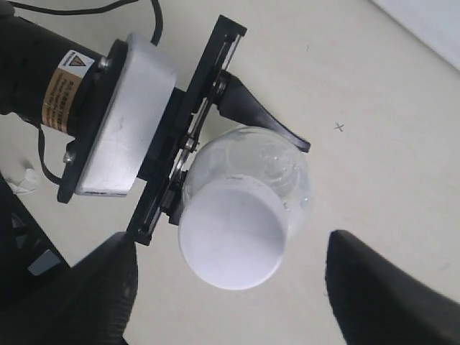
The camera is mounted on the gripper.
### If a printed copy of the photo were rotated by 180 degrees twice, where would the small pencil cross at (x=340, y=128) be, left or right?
right

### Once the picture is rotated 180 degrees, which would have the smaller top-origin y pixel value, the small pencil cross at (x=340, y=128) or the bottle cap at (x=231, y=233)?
the bottle cap

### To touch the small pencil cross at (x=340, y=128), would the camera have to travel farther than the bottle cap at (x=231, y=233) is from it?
yes

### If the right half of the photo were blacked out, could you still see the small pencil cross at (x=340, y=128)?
no

